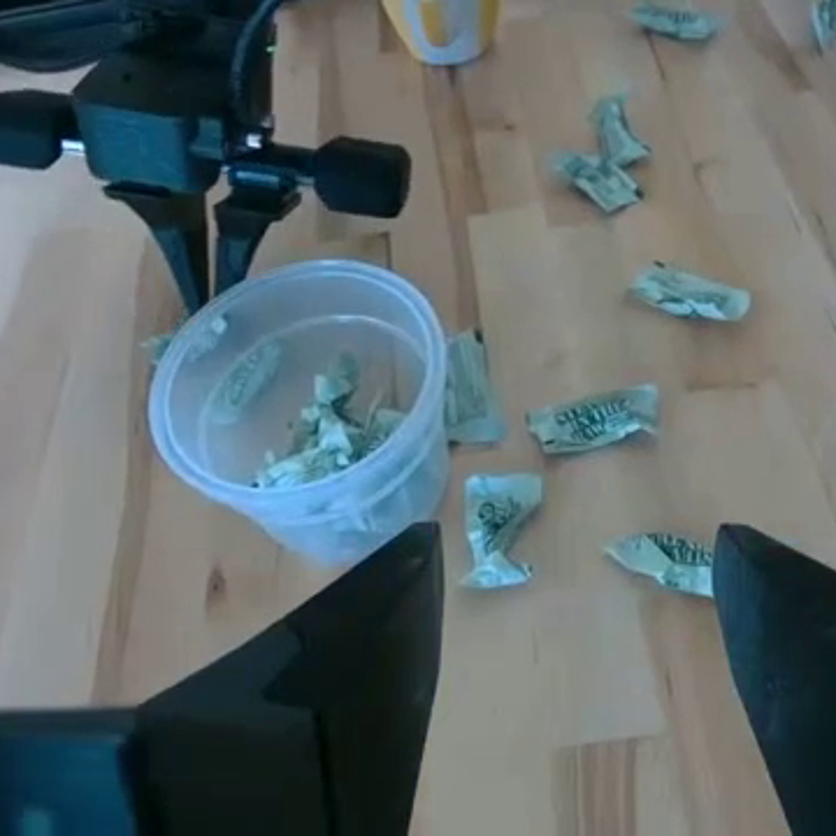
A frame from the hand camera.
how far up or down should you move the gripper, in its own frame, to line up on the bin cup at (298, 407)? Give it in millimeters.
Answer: 49mm down
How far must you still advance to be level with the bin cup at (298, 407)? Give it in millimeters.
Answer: 214mm
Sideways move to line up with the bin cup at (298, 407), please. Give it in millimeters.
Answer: 105mm left
